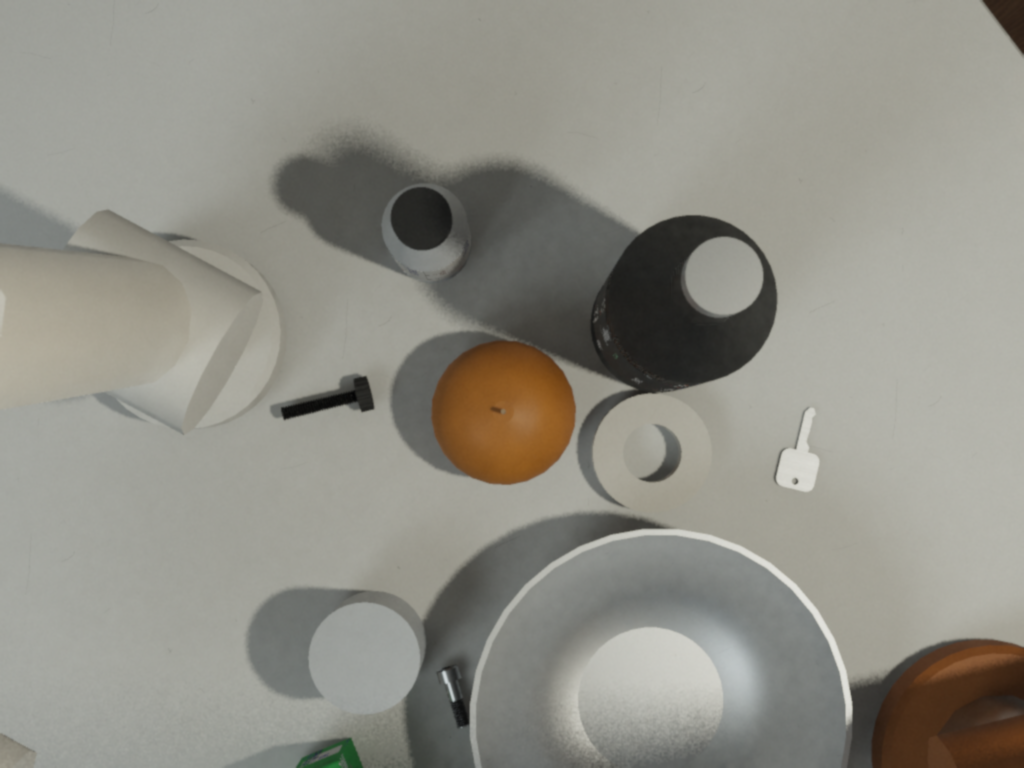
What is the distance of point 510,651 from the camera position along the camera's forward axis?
93.5 cm

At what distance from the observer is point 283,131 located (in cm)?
98.2

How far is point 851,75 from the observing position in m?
0.984

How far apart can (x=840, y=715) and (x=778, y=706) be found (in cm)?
5.2

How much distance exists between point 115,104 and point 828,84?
0.398 metres

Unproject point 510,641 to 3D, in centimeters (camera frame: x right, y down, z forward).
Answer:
(-0.1, 13.6, 93.2)

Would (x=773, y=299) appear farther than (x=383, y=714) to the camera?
No

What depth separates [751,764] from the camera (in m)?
0.957

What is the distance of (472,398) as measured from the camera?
35.81 inches

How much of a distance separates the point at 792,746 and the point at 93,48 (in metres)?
0.543

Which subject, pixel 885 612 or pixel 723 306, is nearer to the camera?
pixel 723 306

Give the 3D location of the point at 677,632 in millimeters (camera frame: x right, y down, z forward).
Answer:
(91, 137, 970)

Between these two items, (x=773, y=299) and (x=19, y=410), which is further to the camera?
(x=19, y=410)

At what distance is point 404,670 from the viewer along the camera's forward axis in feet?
2.975

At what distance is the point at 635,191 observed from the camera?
982 mm

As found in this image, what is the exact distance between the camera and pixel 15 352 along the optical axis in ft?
1.833

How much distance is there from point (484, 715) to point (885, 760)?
0.711 ft
